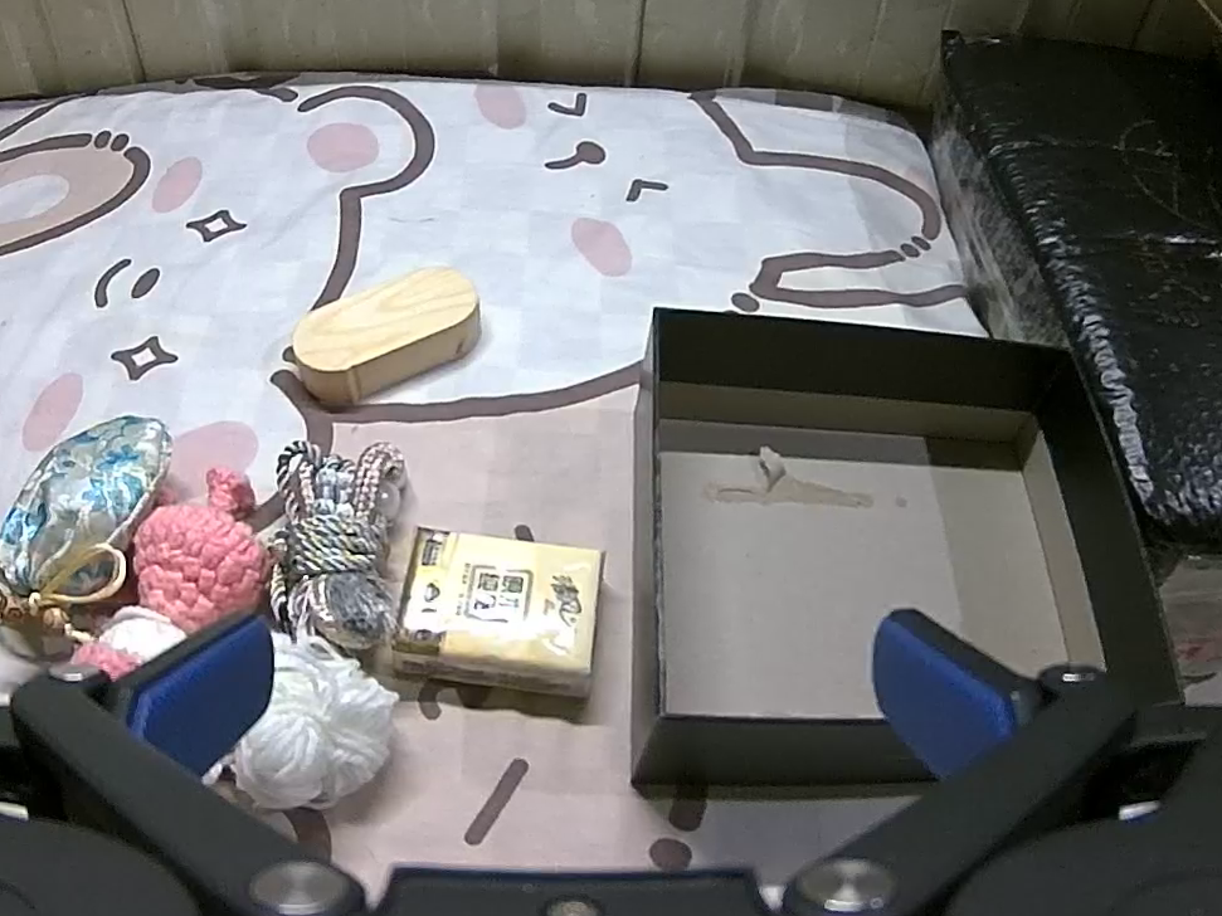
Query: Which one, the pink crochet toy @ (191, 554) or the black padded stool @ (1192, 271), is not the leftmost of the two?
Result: the black padded stool
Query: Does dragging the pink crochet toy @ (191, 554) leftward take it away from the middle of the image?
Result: yes
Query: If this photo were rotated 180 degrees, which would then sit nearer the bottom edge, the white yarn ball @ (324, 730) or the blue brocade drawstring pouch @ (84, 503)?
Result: the blue brocade drawstring pouch
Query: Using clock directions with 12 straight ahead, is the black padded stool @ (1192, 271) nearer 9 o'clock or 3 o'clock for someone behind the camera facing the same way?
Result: 3 o'clock
